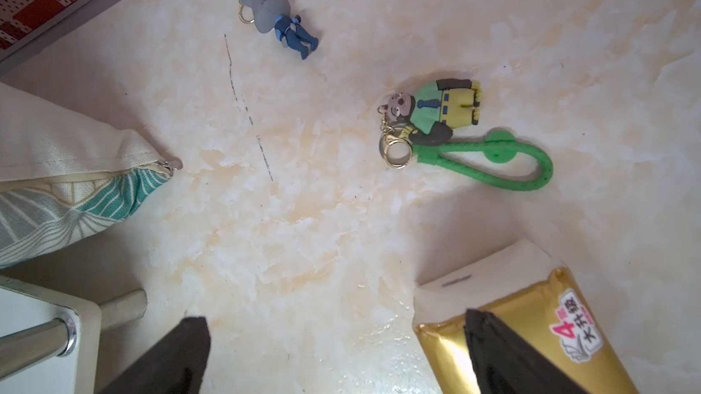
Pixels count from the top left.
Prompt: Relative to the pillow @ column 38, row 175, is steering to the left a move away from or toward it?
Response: Toward

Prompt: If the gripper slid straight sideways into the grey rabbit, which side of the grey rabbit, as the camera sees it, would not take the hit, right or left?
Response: Left

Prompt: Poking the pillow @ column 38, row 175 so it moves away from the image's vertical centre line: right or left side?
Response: Right

